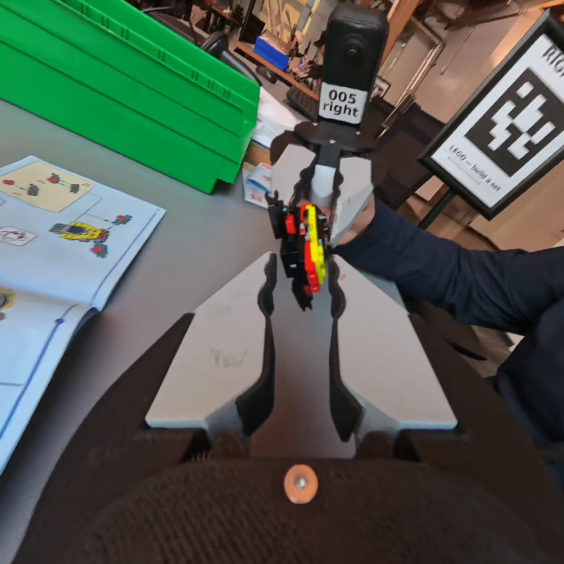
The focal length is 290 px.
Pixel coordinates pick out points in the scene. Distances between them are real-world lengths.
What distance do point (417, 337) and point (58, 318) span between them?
0.496ft

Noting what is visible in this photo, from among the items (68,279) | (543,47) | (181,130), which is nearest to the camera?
(68,279)

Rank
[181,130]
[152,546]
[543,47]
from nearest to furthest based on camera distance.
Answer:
[152,546]
[181,130]
[543,47]

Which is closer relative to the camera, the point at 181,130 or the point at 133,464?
the point at 133,464

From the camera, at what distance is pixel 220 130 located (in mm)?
288

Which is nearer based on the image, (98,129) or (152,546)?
(152,546)

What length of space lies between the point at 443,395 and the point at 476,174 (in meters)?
0.760

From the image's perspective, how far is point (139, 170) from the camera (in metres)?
0.312

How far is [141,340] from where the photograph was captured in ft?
0.583

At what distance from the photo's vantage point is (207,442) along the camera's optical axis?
66 mm

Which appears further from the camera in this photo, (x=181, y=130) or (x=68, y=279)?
(x=181, y=130)

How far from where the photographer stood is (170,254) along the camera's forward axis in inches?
9.49

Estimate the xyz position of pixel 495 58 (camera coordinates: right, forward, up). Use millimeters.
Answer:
(3098, 3911, 3223)

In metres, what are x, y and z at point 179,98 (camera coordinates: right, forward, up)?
(-0.091, 0.272, 0.167)

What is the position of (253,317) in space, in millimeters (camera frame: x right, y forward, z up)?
(-8, 94, -11)

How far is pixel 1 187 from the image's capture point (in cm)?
21.1

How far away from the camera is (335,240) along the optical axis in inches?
6.75

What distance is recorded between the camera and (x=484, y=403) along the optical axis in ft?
0.207

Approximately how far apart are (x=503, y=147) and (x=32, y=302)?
81.9 cm

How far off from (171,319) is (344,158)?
0.176 meters

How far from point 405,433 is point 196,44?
0.745 meters

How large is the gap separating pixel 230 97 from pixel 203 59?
5.5 cm

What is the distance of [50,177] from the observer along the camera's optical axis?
24.2 centimetres
